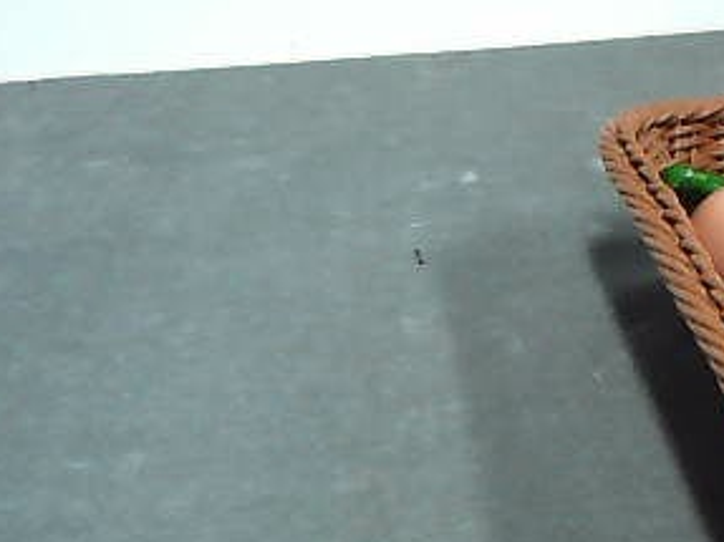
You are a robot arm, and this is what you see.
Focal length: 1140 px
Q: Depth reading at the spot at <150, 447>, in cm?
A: From where the picture was taken, the spot at <150, 447> is about 37.1 cm away.
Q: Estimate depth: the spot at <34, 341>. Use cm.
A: The spot at <34, 341> has a depth from the camera of 44.1 cm.
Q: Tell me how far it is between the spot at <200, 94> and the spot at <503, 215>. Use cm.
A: The distance of the spot at <200, 94> from the spot at <503, 215> is about 25.2 cm.
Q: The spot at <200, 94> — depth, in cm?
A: The image puts the spot at <200, 94> at a depth of 69.1 cm.
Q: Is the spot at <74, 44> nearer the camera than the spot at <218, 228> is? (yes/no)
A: No.
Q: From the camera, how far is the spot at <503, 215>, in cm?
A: Relative to the camera, the spot at <503, 215> sits at a depth of 50.6 cm.
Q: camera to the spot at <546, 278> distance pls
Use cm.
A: Along the camera's viewing axis, the spot at <546, 278> is 44.9 cm out.
